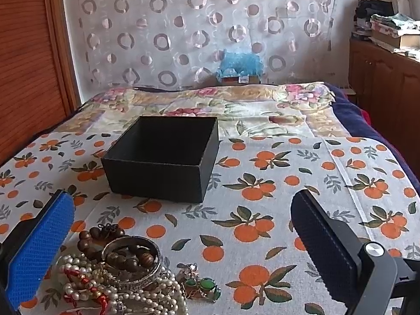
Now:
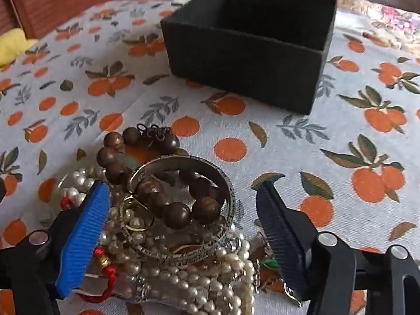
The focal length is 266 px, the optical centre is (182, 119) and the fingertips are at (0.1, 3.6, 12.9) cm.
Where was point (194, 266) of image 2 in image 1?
[147, 290]
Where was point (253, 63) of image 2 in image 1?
[160, 180]
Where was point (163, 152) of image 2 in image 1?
[116, 237]
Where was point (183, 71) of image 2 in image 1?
[119, 189]
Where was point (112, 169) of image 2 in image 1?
[88, 251]
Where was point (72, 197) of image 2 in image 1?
[69, 269]
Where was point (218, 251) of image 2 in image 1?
[157, 279]
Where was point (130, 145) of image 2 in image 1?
[94, 238]
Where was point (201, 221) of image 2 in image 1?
[145, 267]
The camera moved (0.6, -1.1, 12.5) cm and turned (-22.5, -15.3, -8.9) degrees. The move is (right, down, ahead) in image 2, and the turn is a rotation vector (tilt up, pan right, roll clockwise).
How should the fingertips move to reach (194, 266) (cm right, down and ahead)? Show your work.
In image 1: (147, 290)
Lens distortion: too large to triangulate
Depth: about 11.3 cm
Right of the camera: about 0.5 cm
Down from the camera: about 7.1 cm
From the fingertips = (right, down, depth) - fingertips = (0.5, 7.1, 11.3) - (0.1, 3.6, 12.9) = (0.4, 3.5, -1.6) cm
Between the fingers? no
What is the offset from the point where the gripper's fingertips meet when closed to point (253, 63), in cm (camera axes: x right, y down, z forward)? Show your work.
In image 1: (160, 180)
Lens distortion: too large to triangulate
Depth: about 18.0 cm
Right of the camera = (x - centre x) * depth / focal length = (253 - 182) * 18.0 / 266 = 4.8 cm
Down from the camera = (y - centre y) * depth / focal length = (63 - 119) * 18.0 / 266 = -3.8 cm
From the fingertips = (right, down, depth) - fingertips = (4.8, -3.8, 18.0) - (0.1, 3.6, 12.9) = (4.7, -7.4, 5.1) cm
Between the fingers? no
